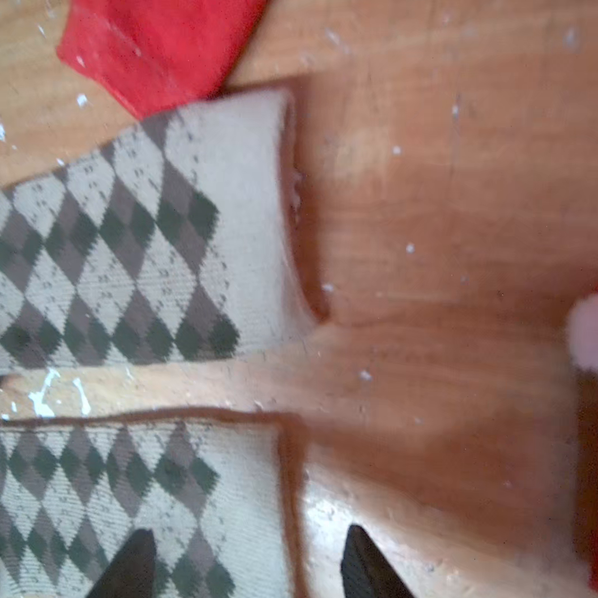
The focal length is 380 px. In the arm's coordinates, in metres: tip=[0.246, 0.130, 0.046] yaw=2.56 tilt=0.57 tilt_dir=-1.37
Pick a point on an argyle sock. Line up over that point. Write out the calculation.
Argyle sock: at (127, 258)
Where the gripper would land: (295, 489)
Error right in the image ≈ -0.069 m
Error up in the image ≈ 0.073 m
Image right, in the arm's axes = (cos(yaw), sin(yaw)) = (cos(2.56), sin(2.56)) = (-0.836, 0.549)
Image up, in the arm's axes = (-sin(yaw), cos(yaw)) = (-0.549, -0.836)
Move = error right × image right + error up × image up = -0.069 × (-0.836, 0.549) + 0.073 × (-0.549, -0.836) = (0.018, -0.099) m
Goal = tip + move = (0.246, 0.130) + (0.018, -0.099) = (0.264, 0.031) m
Distance to move = √(0.018² + (-0.099)²) = 0.101 m
Lined up before moving (within 0.02 m)? 0.101 ≥ 0.02, so no
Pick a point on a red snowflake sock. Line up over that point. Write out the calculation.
Red snowflake sock: at (157, 50)
Where the gripper would land: (295, 489)
Error right in the image ≈ -0.049 m
Error up in the image ≈ 0.138 m
Image right, in the arm's axes = (cos(yaw), sin(yaw)) = (cos(2.56), sin(2.56)) = (-0.836, 0.549)
Image up, in the arm's axes = (-sin(yaw), cos(yaw)) = (-0.549, -0.836)
Move = error right × image right + error up × image up = -0.049 × (-0.836, 0.549) + 0.138 × (-0.549, -0.836) = (-0.035, -0.142) m
Goal = tip + move = (0.246, 0.130) + (-0.035, -0.142) = (0.211, -0.012) m
Distance to move = √((-0.035)² + (-0.142)²) = 0.146 m
Lined up before moving (within 0.02 m)? 0.146 ≥ 0.02, so no
